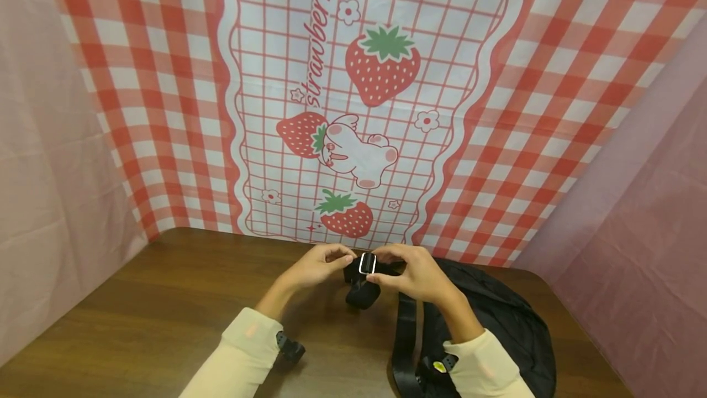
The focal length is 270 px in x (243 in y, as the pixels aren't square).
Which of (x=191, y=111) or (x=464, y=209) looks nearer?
(x=191, y=111)

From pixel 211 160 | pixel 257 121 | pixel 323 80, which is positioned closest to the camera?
pixel 323 80

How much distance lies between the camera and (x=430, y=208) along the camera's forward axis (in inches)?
24.96

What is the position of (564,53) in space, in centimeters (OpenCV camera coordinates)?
(36.6, -26.9, 45.1)

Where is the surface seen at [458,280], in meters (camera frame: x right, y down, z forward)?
(0.251, 0.204, 0.603)

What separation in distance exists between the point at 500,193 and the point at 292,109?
49.1 cm

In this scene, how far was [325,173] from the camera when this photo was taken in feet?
1.943

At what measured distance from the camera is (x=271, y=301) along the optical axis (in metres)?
0.427

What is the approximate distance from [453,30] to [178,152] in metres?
0.597

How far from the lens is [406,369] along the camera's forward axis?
0.433m

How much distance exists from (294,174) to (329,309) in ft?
1.078

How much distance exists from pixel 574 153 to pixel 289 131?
1.880 feet

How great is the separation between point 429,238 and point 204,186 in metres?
0.576

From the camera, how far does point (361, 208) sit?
25.11 inches

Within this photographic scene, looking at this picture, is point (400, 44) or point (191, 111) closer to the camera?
point (400, 44)

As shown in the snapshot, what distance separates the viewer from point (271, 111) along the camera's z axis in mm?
519

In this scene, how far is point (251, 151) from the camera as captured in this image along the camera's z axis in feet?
1.886

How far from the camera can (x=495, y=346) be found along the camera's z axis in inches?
14.21

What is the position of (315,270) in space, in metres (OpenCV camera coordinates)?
(-0.056, 0.139, 0.467)

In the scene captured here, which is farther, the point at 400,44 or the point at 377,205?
the point at 377,205

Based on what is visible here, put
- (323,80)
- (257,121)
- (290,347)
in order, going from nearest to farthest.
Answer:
1. (290,347)
2. (323,80)
3. (257,121)

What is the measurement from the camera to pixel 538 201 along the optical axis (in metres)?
0.602

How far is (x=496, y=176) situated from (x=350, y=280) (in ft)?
1.332
